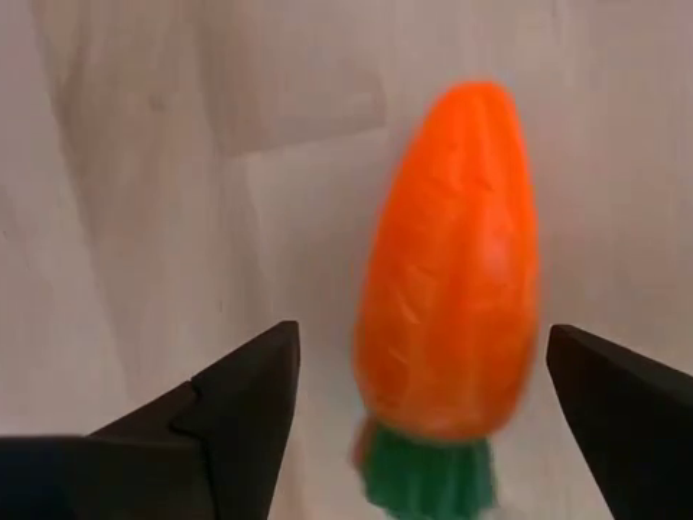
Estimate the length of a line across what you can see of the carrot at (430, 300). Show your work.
Actual size ~ 3.7 cm
Edge pixels: (361, 298), (537, 304)
Apparent size = sqrt((537 - 361)**2 + (304 - 298)**2) = 176 px
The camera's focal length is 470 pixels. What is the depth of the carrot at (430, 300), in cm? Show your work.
Depth = focal length * actual size / apparent size = 470 * 3.7 / 176 = 9.9 cm
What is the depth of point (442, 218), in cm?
9.0
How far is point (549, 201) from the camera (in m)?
0.12
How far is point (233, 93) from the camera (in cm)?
12.8
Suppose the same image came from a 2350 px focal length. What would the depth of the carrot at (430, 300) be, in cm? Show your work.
Depth = focal length * actual size / apparent size = 2350 * 3.7 / 176 = 49.4 cm
